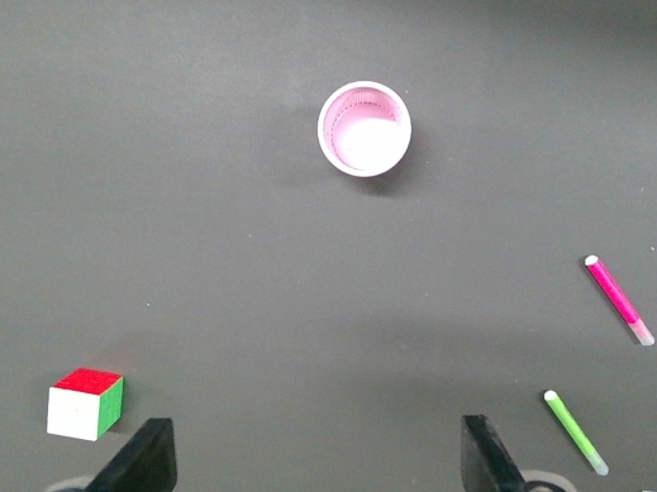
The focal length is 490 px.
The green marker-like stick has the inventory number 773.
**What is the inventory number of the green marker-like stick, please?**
773

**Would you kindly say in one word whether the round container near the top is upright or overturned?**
Upright

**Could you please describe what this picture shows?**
A grey surface holds a white-rimmed cup with a pink interior, a cube with red, white and green faces, and two marker-like sticks in pink and green, with black gripper fingers at the bottom edge.

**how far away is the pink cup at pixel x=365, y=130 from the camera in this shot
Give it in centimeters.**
It's about 56.4 cm away.

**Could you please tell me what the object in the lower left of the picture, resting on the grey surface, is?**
A multicoloured cube

